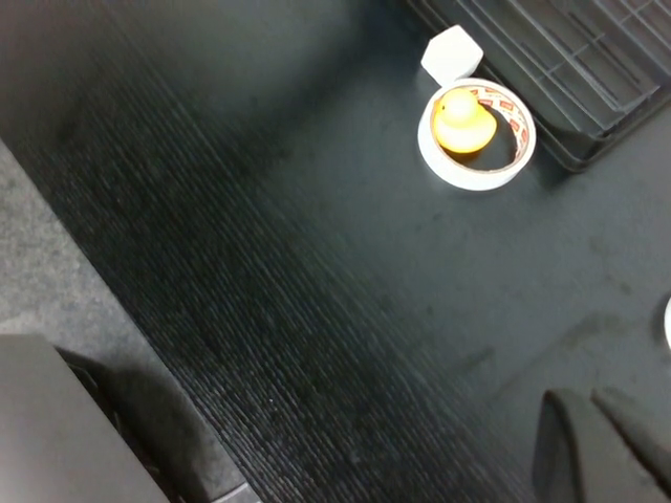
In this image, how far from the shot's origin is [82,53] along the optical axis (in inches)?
19.82

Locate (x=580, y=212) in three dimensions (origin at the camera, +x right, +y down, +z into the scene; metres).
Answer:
(0.203, -0.044, 0.526)

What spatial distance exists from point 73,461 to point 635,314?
2.346 ft

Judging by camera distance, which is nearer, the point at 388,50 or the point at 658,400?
the point at 658,400

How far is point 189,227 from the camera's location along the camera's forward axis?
0.469 m

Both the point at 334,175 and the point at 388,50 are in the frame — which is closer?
the point at 334,175

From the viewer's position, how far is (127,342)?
3.917 feet

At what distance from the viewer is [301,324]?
18.00 inches

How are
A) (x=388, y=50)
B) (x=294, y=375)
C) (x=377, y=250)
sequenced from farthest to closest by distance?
(x=388, y=50)
(x=377, y=250)
(x=294, y=375)

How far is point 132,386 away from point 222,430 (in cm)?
80.6

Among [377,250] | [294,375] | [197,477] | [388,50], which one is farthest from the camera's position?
[197,477]

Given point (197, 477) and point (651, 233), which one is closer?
point (651, 233)

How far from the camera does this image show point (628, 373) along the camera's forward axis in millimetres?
483

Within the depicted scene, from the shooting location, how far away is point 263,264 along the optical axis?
0.468m

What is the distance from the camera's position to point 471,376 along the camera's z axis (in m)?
0.464

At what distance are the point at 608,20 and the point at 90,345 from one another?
3.260 ft

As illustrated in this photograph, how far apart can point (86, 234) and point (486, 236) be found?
0.302 meters

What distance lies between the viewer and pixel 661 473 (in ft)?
0.300

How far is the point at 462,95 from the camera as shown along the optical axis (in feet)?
1.668

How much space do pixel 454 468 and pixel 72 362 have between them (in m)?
0.921

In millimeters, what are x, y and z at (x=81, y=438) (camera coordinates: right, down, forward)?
(-357, 245, 909)

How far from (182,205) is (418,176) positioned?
7.37 inches

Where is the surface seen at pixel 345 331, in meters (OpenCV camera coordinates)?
(0.009, 0.048, 0.460)
